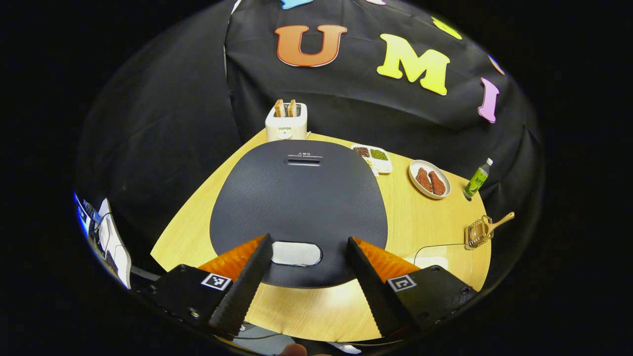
As for the toaster near [286, 123] and the dark rice cooker near [296, 198], the farther away is the toaster.
Straight-line distance, the dark rice cooker near [296, 198] to the wooden table near [420, 217]: 36.3cm.
Relative to the camera, the surface at [320, 180] sits at a depth of 19.7cm.
